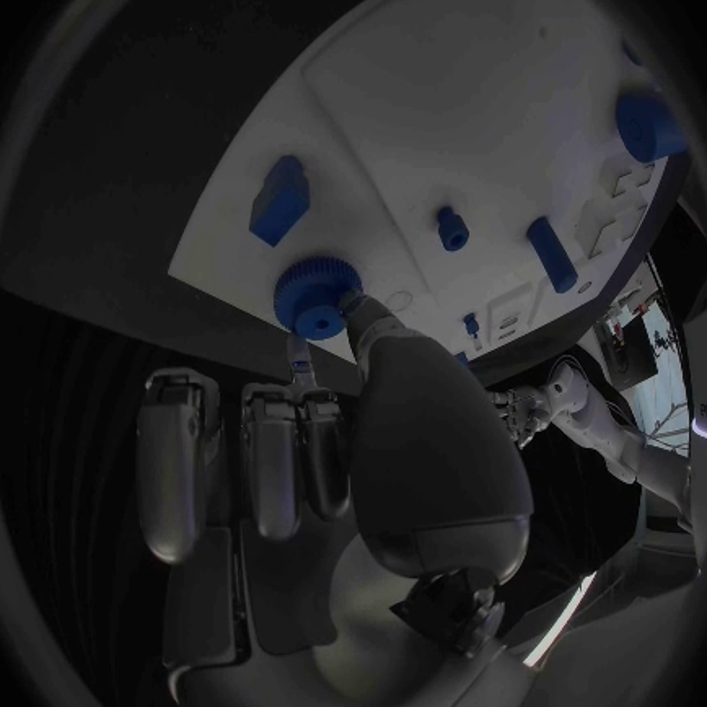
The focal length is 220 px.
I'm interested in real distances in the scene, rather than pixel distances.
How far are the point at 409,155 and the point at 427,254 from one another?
54 millimetres

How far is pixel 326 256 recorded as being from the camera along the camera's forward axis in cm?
12.6

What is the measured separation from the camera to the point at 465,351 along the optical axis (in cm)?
31.0

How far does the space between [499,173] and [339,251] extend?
0.09 m

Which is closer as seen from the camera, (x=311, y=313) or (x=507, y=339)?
(x=311, y=313)

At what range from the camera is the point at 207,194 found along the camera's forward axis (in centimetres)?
7.9

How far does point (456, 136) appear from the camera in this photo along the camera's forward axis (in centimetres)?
6.4

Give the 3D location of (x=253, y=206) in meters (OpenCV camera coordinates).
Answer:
(-0.041, -0.049, 0.078)

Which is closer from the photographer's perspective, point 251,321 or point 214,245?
point 214,245

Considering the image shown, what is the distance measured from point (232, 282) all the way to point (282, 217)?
0.250 feet

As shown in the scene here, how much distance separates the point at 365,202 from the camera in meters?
0.10

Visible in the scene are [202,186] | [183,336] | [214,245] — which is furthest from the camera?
[183,336]

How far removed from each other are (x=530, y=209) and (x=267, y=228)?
0.14 m

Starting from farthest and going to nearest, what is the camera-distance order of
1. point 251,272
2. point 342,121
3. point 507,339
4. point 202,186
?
point 507,339
point 251,272
point 202,186
point 342,121

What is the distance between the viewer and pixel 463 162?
2.88 inches

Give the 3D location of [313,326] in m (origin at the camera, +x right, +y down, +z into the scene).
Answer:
(-0.026, -0.014, 0.141)

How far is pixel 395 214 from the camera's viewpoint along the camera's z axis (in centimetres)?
9.3

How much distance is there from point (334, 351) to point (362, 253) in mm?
115

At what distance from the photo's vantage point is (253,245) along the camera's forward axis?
0.354 ft

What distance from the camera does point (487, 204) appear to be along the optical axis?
9.1 centimetres

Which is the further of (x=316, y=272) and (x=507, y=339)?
(x=507, y=339)

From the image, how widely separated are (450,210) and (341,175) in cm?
5.3

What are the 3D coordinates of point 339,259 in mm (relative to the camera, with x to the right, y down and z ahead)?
(-8, -46, 130)
